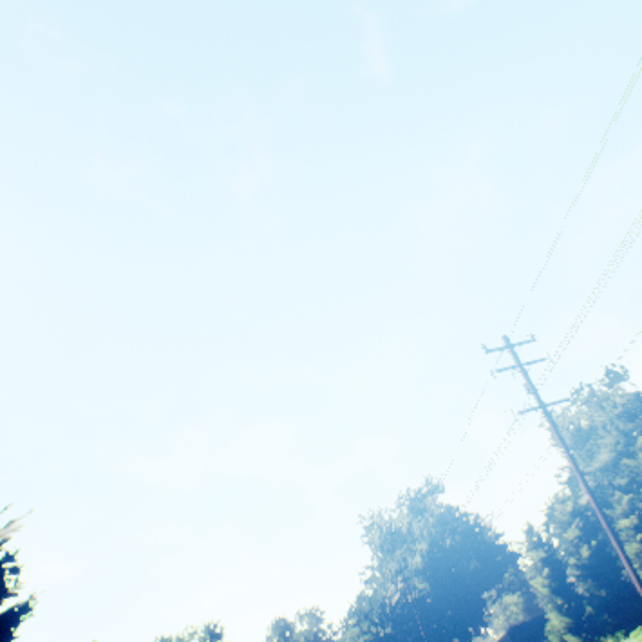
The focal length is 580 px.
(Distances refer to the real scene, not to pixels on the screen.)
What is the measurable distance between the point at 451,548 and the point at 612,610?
21.8 m

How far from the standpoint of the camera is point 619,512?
4982cm

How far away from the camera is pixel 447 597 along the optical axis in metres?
59.0

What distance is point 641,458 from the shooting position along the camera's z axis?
52.4m

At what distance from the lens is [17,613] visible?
39.9ft

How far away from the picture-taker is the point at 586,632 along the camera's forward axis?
4296cm

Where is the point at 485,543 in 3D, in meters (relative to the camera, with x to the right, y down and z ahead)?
(20.25, 27.21, 66.22)

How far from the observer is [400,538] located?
62045mm

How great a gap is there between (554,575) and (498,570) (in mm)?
26102

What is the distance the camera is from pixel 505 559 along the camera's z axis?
70289 millimetres

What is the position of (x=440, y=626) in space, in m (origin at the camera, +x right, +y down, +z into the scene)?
(12.66, 31.98, 56.70)

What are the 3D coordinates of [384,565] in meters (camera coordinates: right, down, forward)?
(7.90, 29.33, 66.24)

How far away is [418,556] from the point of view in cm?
5698

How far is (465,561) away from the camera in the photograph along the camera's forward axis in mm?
61493
